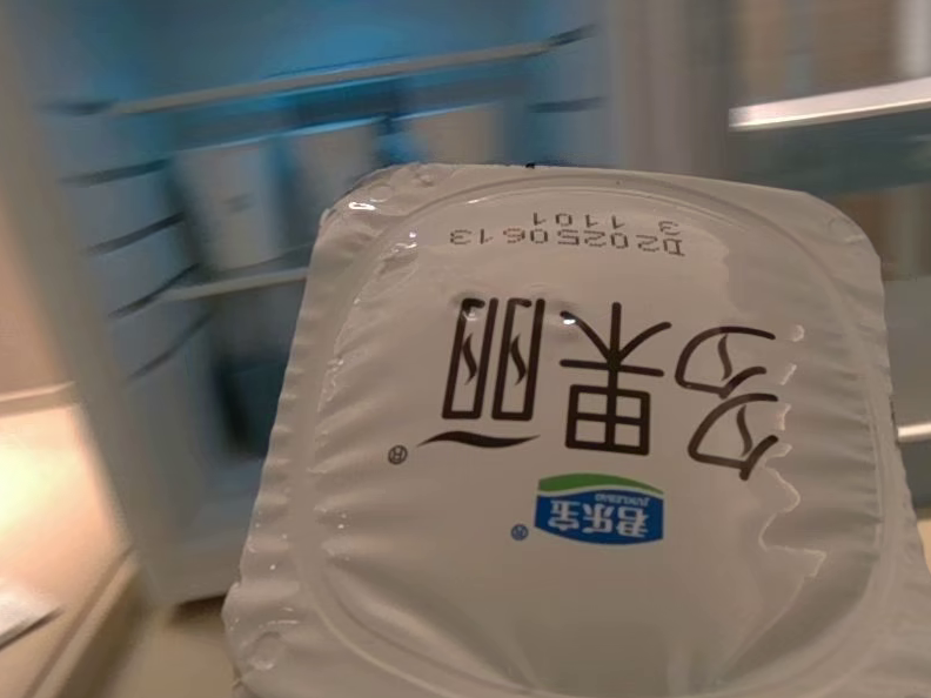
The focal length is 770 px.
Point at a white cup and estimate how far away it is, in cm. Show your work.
Position in the image: (226, 172)
Edges: (193, 212), (280, 198)
Apparent size = √((280 − 193)² + (212 − 198)²) = 88 px
Physical size ≈ 6.4 cm
Depth = focal length × physical size ÷ apparent size = 770 × 6.4 ÷ 88 = 56.0 cm
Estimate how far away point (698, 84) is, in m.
0.357
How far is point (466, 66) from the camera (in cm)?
59.5
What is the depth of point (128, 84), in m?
0.528
